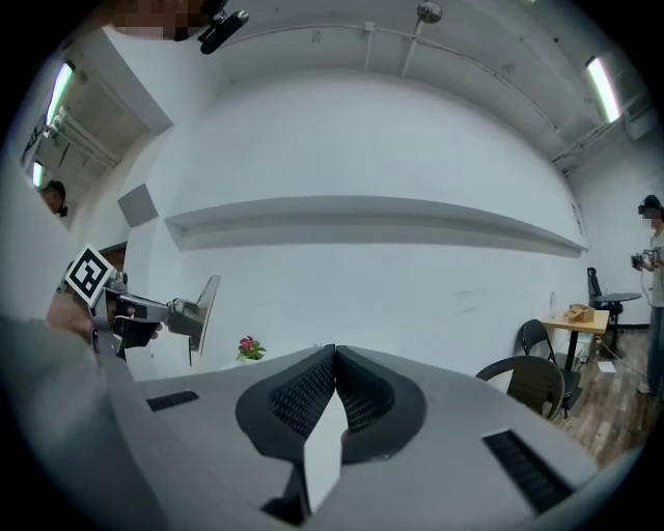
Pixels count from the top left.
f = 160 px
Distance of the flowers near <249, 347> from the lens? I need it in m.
0.566 metres
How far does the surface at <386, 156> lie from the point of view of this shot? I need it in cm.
65.9 centimetres
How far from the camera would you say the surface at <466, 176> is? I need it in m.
0.661 metres
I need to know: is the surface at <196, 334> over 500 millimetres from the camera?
Nope
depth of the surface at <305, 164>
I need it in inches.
25.2 inches
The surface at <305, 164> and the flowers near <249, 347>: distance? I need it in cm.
84.1 centimetres
